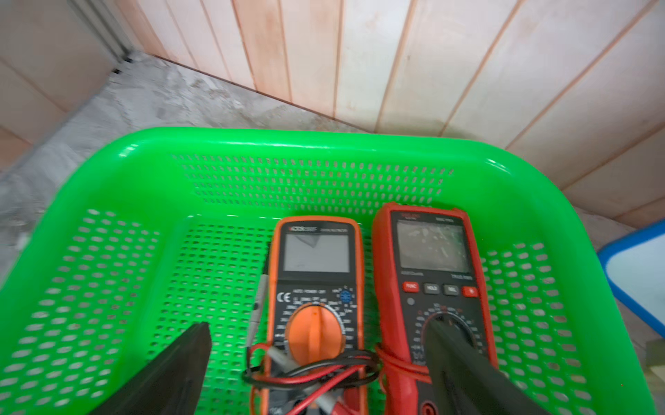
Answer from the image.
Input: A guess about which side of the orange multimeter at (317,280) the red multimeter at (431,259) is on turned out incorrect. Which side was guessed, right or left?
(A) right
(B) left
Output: B
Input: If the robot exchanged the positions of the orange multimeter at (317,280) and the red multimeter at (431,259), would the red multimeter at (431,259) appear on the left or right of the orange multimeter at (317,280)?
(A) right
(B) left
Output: B
